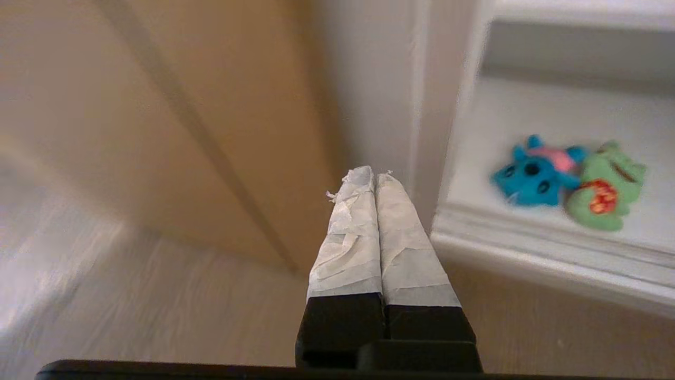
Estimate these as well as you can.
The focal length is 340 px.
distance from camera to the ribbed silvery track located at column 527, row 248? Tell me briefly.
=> About 69.2 centimeters.
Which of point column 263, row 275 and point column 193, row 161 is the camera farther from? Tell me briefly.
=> Point column 263, row 275 is further away.
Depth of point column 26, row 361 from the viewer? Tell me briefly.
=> It's 75.7 centimeters away.
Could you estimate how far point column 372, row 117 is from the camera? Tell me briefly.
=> Its depth is about 45.4 centimeters.
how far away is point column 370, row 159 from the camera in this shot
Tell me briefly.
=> Somewhere near 52.8 centimeters.
